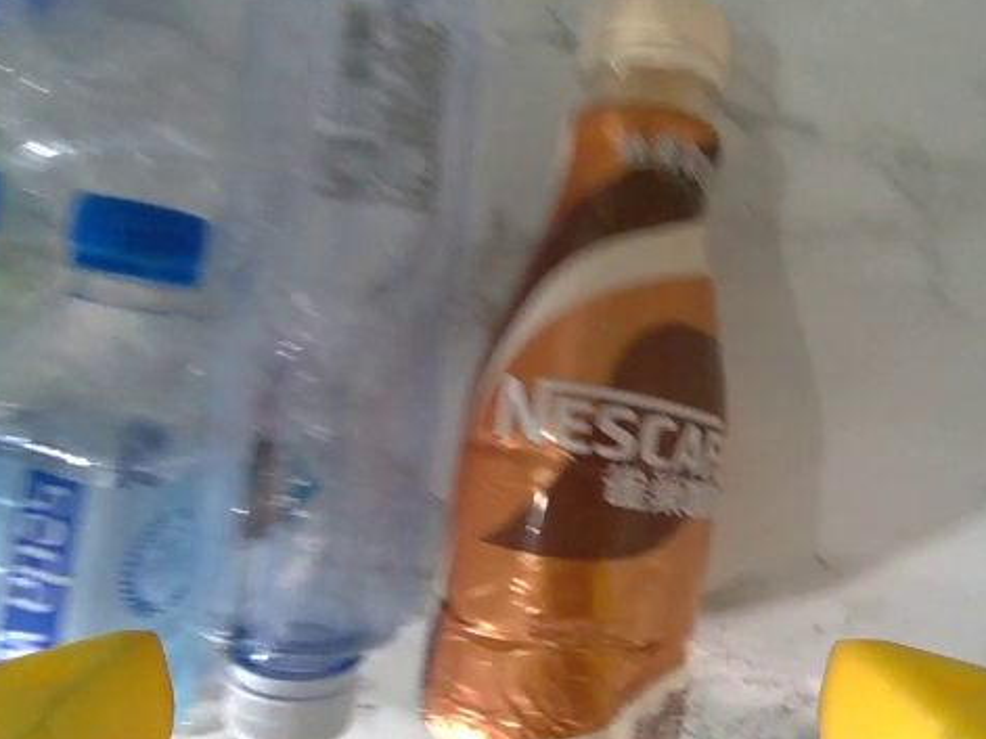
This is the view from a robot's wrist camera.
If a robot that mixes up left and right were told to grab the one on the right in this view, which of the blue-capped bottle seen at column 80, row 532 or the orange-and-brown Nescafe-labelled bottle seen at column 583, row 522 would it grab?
The blue-capped bottle
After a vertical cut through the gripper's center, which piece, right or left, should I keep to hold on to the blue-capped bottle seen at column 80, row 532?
Left
